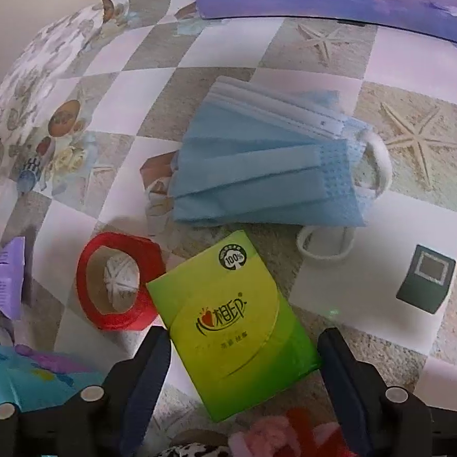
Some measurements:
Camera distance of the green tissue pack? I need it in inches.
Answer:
around 4.4 in
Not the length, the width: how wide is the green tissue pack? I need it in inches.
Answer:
around 1.8 in
